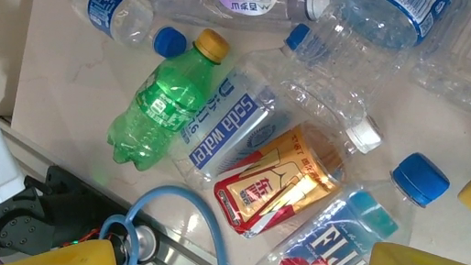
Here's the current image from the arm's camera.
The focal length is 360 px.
If the green bottle at (161, 103) and the orange-labelled bottle at (280, 176) got mixed up and traded places, where would the green bottle at (161, 103) sit relative to the orange-labelled bottle at (280, 176) afterward, left or right?
right
To get the green bottle at (161, 103) closer to the gripper, should someone slide it left or right in the camera image?
right
Which border of the image, right or left, is nearer to the Fiji bottle at (340, 254)?
right
